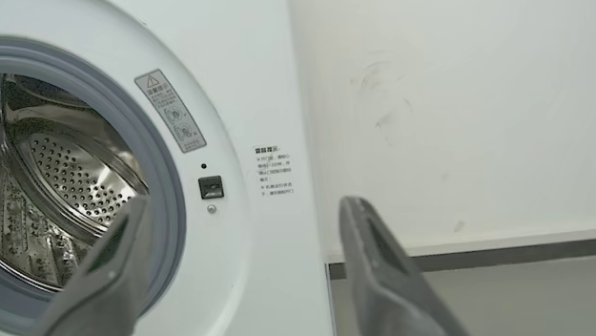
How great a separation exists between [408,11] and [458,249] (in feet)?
1.715

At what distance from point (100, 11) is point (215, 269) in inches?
10.59

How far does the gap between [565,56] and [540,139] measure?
0.166 m

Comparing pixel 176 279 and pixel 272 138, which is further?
pixel 176 279

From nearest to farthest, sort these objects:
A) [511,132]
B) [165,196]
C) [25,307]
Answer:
[165,196], [25,307], [511,132]

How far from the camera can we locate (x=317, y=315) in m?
0.474

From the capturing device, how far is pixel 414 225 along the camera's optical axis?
1.090 m

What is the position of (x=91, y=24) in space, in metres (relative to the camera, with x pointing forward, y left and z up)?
(0.399, 0.182, 0.127)

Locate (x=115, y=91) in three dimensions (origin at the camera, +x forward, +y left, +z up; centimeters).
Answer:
(42.4, 17.0, 7.2)

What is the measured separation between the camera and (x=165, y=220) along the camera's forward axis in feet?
1.499

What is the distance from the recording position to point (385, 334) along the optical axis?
8.5 cm

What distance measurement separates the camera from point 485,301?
1.006 meters

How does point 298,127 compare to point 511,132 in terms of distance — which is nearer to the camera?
point 298,127

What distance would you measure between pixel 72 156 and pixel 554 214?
1000mm

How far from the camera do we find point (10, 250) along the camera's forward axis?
61.1 centimetres

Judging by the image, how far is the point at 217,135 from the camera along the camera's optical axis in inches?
16.88

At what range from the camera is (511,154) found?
1.035 metres

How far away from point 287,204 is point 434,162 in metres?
0.678

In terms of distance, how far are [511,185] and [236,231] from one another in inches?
30.87

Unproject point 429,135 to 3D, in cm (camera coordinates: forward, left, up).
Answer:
(102.2, -26.7, 6.7)

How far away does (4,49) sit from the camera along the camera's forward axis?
40.5 centimetres

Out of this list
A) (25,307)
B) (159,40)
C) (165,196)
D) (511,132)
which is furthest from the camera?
(511,132)

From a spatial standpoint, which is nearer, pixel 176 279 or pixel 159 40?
pixel 159 40
